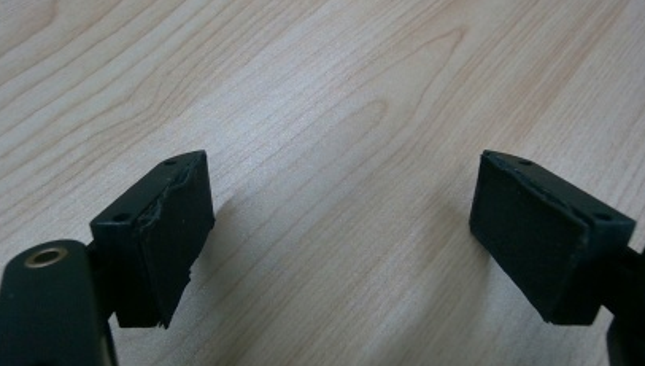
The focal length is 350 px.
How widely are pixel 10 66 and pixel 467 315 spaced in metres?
0.18

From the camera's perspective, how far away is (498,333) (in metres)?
0.09

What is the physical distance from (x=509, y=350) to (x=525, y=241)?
0.123ft

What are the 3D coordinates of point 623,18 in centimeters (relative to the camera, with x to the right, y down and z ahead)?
(12.4, -6.8, 14.2)

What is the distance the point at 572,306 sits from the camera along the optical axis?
0.216 ft

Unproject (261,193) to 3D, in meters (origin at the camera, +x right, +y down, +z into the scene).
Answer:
(-0.019, 0.003, 0.109)

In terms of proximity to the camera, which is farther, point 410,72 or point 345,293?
point 410,72

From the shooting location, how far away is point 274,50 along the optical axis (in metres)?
0.13

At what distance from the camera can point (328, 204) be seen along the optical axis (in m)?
0.11

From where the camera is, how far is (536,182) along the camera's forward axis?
0.235 ft

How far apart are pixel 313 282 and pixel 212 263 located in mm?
30

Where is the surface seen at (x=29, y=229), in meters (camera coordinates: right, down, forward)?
(-0.089, 0.014, 0.103)

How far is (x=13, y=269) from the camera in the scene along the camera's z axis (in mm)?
57

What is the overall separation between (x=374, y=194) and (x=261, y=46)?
0.241 feet

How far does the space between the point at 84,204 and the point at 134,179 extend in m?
0.02

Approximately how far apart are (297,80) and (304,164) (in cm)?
3.5

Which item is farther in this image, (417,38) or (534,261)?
(417,38)

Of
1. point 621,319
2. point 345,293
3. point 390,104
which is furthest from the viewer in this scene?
point 390,104

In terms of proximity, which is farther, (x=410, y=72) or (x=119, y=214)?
(x=410, y=72)

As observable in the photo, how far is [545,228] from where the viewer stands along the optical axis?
0.221ft

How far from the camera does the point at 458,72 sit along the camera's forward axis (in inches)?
5.09

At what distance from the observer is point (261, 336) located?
0.304 ft

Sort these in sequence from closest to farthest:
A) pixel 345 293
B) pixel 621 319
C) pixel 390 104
1. pixel 621 319
2. pixel 345 293
3. pixel 390 104
